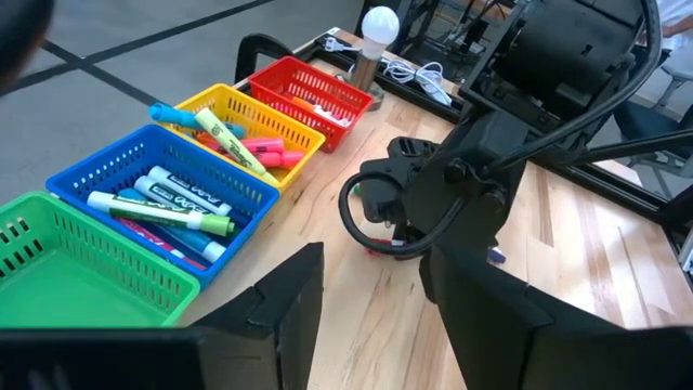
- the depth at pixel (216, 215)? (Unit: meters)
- 0.326m
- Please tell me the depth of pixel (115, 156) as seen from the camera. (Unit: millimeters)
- 320mm
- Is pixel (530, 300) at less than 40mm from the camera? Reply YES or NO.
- NO
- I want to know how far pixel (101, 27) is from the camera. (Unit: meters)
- 2.047m
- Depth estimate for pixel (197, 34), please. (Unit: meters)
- 2.318m
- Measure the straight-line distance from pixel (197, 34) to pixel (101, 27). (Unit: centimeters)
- 53.6cm
